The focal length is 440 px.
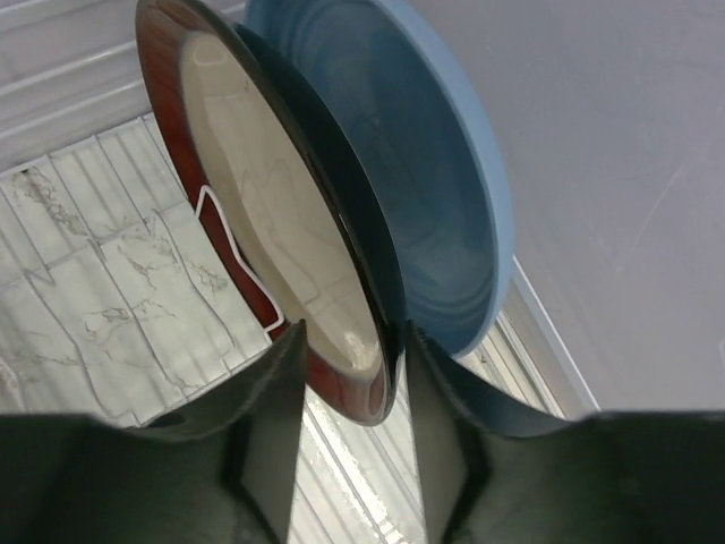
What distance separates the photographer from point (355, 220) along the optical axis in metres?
0.126

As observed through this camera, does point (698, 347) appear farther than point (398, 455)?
No

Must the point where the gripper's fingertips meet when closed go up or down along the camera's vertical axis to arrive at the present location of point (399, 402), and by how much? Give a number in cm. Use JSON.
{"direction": "down", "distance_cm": 7.6}

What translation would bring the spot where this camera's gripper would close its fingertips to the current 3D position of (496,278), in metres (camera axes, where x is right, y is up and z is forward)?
(0.050, 0.019, 0.008)

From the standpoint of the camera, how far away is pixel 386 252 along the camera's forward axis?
141 millimetres

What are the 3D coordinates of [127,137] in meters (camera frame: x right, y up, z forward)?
(-0.158, 0.092, 0.299)

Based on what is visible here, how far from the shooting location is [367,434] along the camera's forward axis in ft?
1.049

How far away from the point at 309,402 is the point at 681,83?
27.3cm

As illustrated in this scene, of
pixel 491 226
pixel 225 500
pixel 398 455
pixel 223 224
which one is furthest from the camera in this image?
pixel 398 455

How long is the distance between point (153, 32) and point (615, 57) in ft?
0.674

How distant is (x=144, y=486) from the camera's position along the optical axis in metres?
0.045

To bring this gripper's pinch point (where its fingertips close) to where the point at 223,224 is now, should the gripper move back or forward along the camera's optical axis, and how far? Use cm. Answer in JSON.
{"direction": "forward", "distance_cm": 11.9}

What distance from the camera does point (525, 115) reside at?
0.265 meters

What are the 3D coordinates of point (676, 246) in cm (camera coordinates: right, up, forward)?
(16.3, 1.4, 22.6)

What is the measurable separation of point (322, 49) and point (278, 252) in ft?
0.352

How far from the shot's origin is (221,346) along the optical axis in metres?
0.301

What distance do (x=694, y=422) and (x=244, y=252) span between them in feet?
0.828

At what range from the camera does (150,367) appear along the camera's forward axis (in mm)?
288

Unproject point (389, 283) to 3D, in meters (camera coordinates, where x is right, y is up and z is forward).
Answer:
(0.009, -0.003, 0.138)

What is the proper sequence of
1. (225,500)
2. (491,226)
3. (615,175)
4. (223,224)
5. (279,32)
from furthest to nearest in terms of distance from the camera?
(223,224), (615,175), (279,32), (491,226), (225,500)

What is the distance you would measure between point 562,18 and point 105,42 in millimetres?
229

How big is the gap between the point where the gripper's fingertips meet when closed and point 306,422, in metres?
0.184

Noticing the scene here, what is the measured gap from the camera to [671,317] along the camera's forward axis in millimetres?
252

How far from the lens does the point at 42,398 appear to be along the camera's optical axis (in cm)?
27.1

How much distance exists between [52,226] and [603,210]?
33.9 centimetres

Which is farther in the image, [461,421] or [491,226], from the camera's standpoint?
[491,226]

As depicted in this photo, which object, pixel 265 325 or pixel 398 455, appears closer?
pixel 265 325
